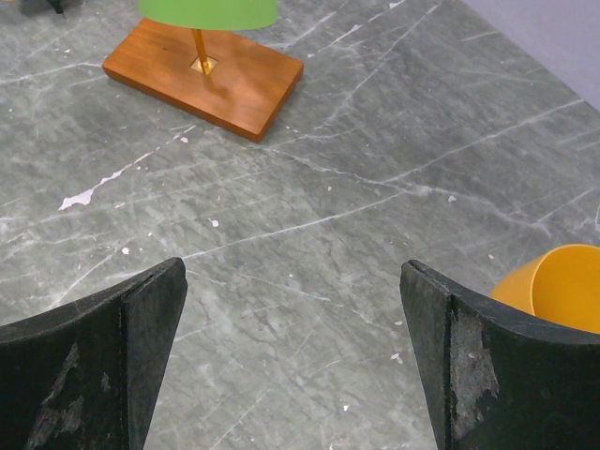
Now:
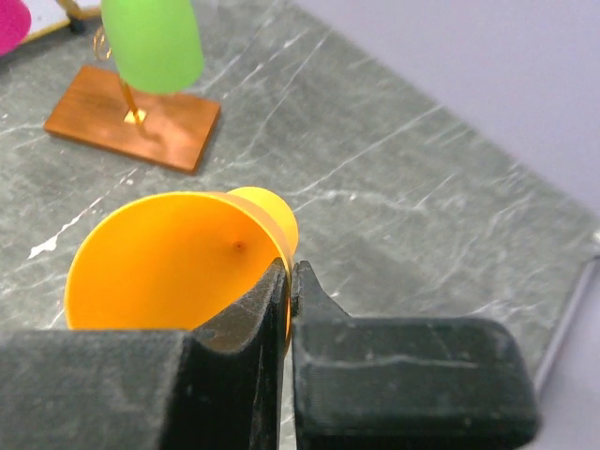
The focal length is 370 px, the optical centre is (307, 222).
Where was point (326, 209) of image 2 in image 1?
[416, 208]
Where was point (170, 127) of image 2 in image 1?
[241, 82]
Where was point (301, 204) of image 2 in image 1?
[384, 197]
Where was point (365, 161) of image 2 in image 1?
[473, 155]
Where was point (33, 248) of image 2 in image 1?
[66, 199]
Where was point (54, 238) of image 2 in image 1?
[90, 191]
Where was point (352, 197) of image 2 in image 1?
[452, 198]
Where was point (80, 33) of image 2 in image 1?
out of view
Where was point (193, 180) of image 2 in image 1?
[257, 148]
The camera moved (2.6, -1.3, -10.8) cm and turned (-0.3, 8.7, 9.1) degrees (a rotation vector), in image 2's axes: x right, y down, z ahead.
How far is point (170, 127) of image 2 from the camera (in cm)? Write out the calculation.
Match in image 1: (241, 82)
Lens distortion: small
With the camera's turn undone = (241, 82) rotated by (0.3, -8.7, -9.1) degrees = (158, 91)
Parallax in y = 91 - 127 = -36 px
Pixels from centre = 91 - 222 = -131 px
Depth = (focal length * move down - pixels from centre * move ahead) / parallax = (370 * (-1.3) - (-131) * (-10.8)) / (-36) = (-481 - 1414.8) / (-36) = -1895.8 / (-36) = 52.7 cm
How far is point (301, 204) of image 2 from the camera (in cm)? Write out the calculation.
Match in image 1: (384, 197)
Lens distortion: small
With the camera's turn undone = (384, 197) rotated by (0.3, -8.7, -9.1) degrees = (322, 188)
Parallax in x = 322 - 301 = 21 px
Pixels from centre = 322 - 307 = 15 px
Depth = (focal length * move right - pixels from centre * move ahead) / parallax = (370 * 2.6 - 15 * (-10.8)) / 21 = (962 - (-162)) / 21 = 1124 / 21 = 53.5 cm
